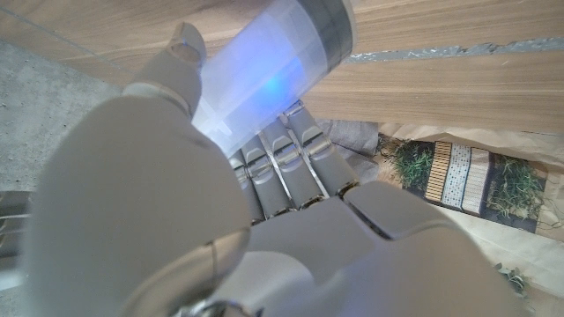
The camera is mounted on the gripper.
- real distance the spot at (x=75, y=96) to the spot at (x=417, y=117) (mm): 907
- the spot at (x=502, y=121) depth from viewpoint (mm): 351
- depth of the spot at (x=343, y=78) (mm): 320
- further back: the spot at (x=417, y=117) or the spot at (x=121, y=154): spot at (x=417, y=117)
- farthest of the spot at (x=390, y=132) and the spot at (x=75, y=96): spot at (x=75, y=96)
